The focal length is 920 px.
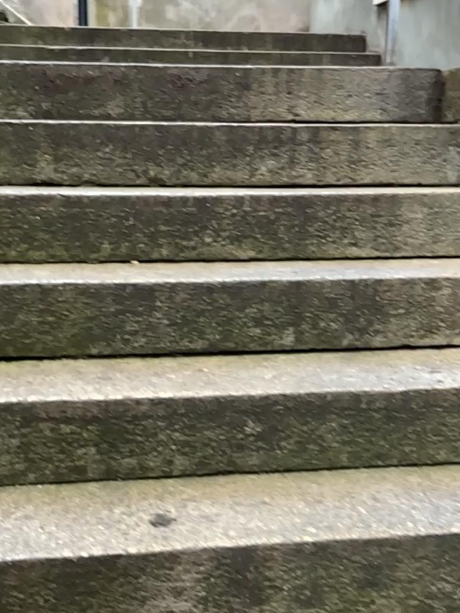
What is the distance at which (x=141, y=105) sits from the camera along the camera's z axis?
280 centimetres

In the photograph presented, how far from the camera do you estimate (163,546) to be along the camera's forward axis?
1429 millimetres

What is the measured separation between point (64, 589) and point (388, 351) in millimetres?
991

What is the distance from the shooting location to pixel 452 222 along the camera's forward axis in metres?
2.43

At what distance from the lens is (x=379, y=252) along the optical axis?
7.47 feet

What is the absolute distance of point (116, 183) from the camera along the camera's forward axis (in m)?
2.36

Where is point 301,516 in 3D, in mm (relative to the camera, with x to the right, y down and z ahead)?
(122, 354, 1549)

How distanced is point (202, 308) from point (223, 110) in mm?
1010

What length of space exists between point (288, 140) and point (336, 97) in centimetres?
38

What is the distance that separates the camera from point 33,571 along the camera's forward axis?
4.48 ft

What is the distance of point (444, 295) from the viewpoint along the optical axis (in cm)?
212

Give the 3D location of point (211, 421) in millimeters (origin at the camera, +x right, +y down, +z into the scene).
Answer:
(-35, 214, 1719)

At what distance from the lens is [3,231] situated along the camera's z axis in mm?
2174

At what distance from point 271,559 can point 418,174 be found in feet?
4.82

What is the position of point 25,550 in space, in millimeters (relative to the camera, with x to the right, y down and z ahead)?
(-318, 378, 1395)

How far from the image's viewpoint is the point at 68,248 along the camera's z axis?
84.6 inches
